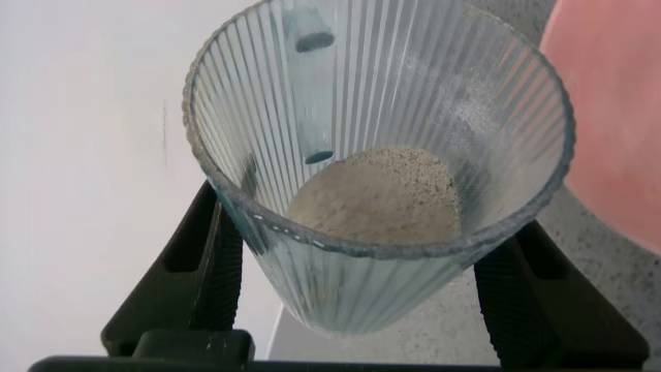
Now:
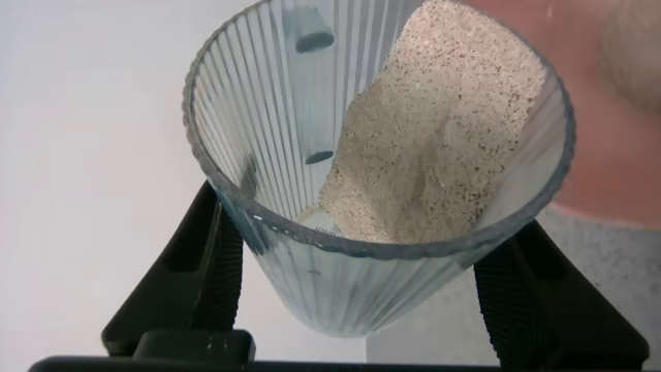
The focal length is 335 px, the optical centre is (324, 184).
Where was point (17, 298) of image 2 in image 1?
out of view
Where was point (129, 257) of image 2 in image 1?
[22, 195]
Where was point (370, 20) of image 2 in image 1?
moved
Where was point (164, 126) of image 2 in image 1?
[122, 41]
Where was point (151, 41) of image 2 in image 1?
out of view
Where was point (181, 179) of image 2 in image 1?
[124, 114]
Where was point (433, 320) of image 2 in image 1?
[369, 336]
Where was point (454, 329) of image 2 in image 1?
[394, 349]
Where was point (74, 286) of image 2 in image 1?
out of view
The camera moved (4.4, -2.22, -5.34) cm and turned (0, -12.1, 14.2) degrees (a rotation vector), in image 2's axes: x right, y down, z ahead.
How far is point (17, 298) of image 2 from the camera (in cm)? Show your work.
Same point in image 1: out of view, so can't triangulate
Depth by eye ~ 45.8 cm
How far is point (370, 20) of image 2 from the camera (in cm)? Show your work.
Same point in image 1: it moved, so can't triangulate
Depth by eye ~ 11.6 cm
